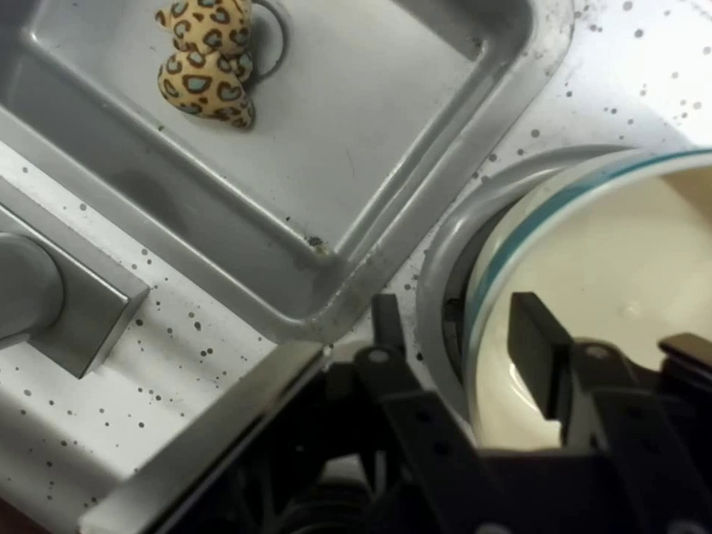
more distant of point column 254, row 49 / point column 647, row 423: Point column 254, row 49
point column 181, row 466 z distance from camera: 86 millimetres
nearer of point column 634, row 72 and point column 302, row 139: Point column 634, row 72
